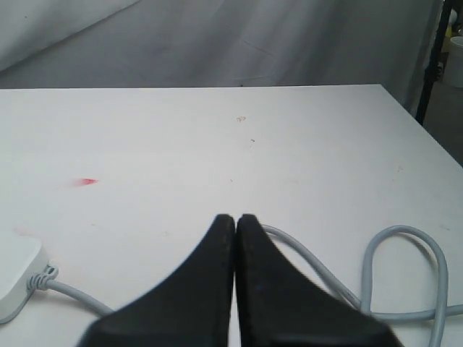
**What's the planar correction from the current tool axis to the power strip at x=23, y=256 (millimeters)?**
left 171 mm / down 106 mm

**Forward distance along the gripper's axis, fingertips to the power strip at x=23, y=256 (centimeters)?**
approximately 15.2 cm

